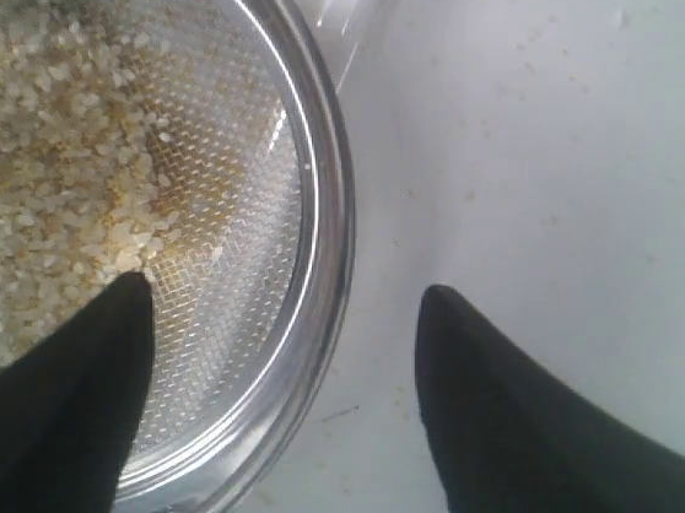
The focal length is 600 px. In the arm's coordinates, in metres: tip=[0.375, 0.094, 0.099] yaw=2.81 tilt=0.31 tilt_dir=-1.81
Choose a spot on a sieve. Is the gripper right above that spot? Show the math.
Sieve: at (252, 279)
Going straight down, the gripper lands at: (291, 274)
Offset right in the image ≈ -0.013 m
Offset up in the image ≈ -0.002 m
Image right, in the arm's axes = (cos(yaw), sin(yaw)) = (cos(2.81), sin(2.81)) = (-0.946, 0.326)
Image up, in the arm's axes = (-sin(yaw), cos(yaw)) = (-0.326, -0.946)
Move = offset right · image right + offset up · image up = -0.013 · (-0.946, 0.326) + (-0.002) · (-0.326, -0.946) = (0.013, -0.002) m
Goal = tip + move = (0.375, 0.094) + (0.013, -0.002) = (0.388, 0.092) m
Distance to move = √(0.013² + (-0.002)²) = 0.013 m
Lined up (within 0.02 m)? 0.013 < 0.02, so yes
